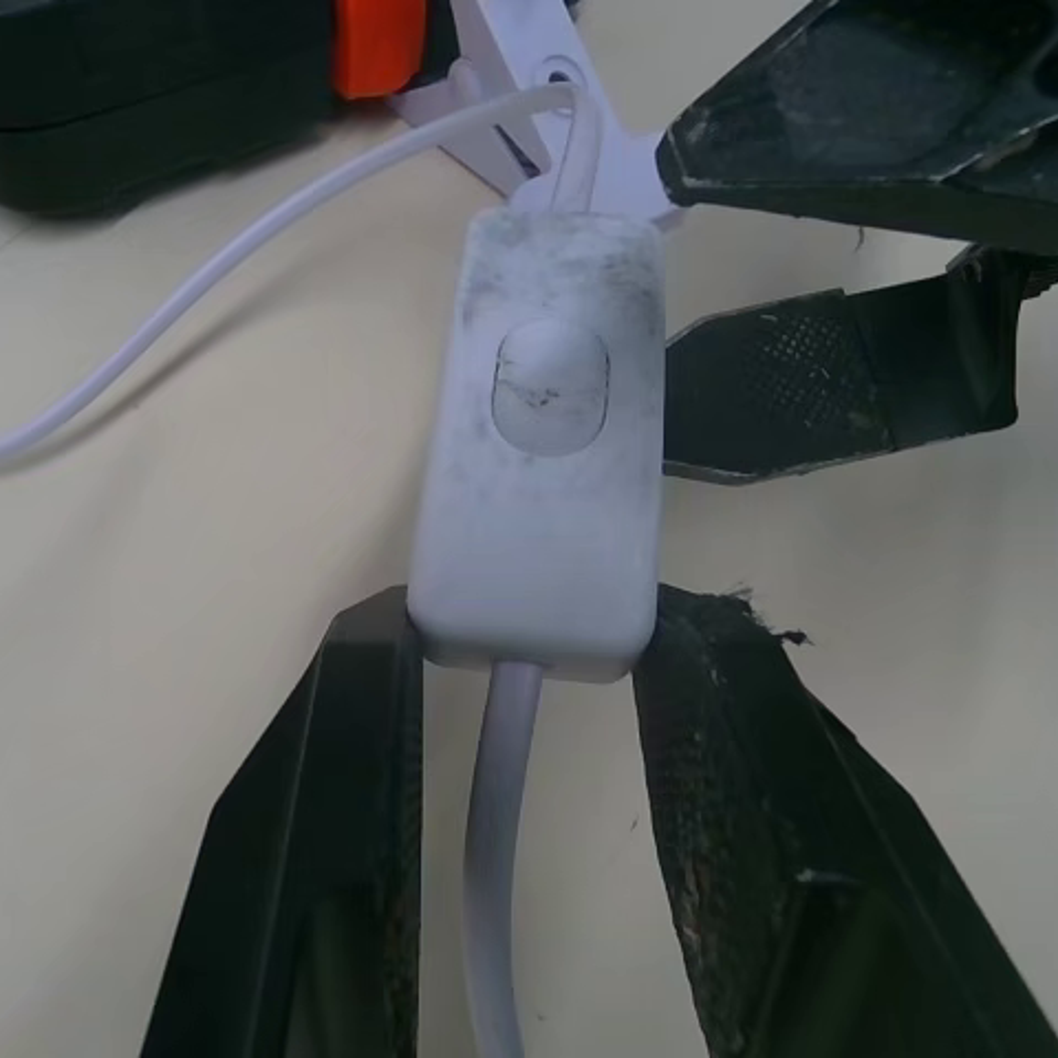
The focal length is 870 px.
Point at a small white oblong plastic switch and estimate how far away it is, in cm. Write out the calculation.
Pixel: (534, 571)
Opposite edges: (435, 430), (659, 455)
Size in pixels = sqrt((659 - 435)**2 + (455 - 430)**2) = 225 px
Real size ~ 2.3 cm
Distance = focal length * real size / size in pixels = 870 * 2.3 / 225 = 8.9 cm
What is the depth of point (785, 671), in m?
0.074
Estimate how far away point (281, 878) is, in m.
0.060
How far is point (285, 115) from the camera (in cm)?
26.8
